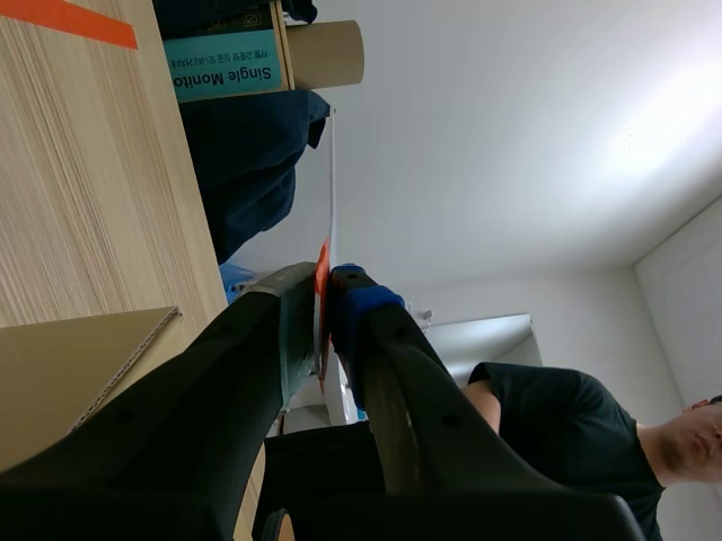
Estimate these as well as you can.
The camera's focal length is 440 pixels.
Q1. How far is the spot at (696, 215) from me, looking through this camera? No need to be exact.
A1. Roughly 189 cm

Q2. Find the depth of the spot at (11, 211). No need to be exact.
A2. Roughly 22 cm

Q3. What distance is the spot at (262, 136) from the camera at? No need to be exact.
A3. Roughly 53 cm

